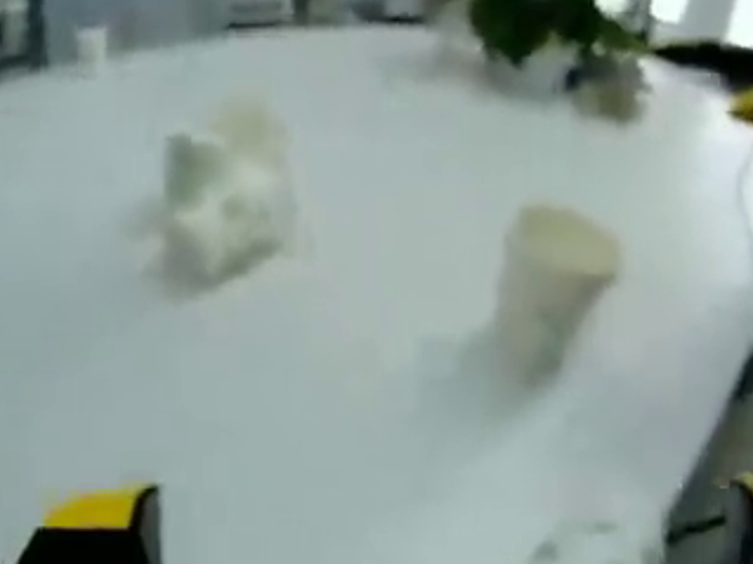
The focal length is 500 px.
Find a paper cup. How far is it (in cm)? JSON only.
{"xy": [529, 333], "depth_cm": 30.8}
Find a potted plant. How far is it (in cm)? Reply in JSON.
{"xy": [539, 24], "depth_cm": 81.7}
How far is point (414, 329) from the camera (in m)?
0.348
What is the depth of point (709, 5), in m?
4.142
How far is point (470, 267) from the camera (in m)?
0.420
